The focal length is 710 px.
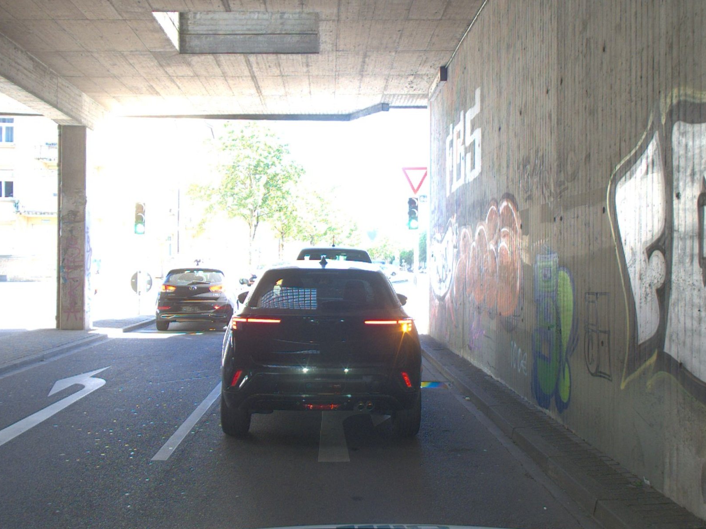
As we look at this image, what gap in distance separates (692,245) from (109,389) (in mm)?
6598

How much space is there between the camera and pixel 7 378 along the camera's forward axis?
30.4 feet

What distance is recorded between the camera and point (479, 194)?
33.8 ft

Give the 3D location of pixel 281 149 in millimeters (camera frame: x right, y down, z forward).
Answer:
(-5600, -8582, 55858)

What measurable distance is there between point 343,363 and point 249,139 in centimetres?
4898

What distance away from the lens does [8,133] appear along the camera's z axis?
46.9 m

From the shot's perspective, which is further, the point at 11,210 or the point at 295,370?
the point at 11,210

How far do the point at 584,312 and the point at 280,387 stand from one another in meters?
2.63

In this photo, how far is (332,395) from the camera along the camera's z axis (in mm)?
5689

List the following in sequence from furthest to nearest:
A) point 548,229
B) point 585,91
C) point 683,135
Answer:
point 548,229 → point 585,91 → point 683,135

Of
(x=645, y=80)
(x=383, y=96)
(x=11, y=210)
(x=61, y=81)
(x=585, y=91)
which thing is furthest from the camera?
(x=11, y=210)

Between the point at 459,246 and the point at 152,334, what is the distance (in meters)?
6.99

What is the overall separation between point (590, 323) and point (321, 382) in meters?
2.32

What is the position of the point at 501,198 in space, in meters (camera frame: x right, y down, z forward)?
(1.89, -0.79, 9.02)

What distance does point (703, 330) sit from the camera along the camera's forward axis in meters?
4.19

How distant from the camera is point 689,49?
4.40 m

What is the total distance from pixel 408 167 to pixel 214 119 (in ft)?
17.4

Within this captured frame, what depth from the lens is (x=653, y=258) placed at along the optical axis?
486 cm

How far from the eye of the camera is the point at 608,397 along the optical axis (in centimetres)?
562

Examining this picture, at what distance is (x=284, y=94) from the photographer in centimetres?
1476

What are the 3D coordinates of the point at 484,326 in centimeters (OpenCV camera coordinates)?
(186, 84, 1009)

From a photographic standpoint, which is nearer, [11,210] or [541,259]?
[541,259]

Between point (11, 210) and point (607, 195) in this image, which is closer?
point (607, 195)
